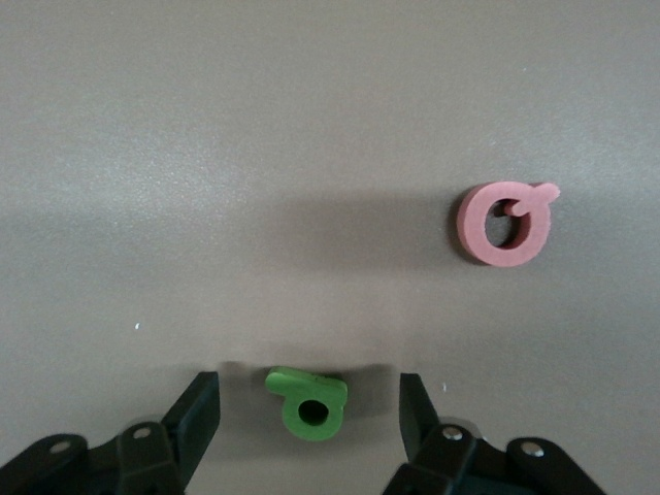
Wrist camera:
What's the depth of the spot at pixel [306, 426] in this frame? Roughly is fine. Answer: about 0.16 m
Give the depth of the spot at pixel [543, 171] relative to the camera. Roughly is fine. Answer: about 0.15 m
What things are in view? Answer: A pink ring-shaped piece, a green piece with a round hole, and two black gripper fingers are on or above a plain grey surface.
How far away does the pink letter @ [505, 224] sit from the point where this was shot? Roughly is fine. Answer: about 0.16 m
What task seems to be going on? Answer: The gripper seems to be lining up to pick up the small green piece between its open fingers.
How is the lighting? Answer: The lighting is soft and somewhat dim, with faint glare and blurred shadows on the surface.
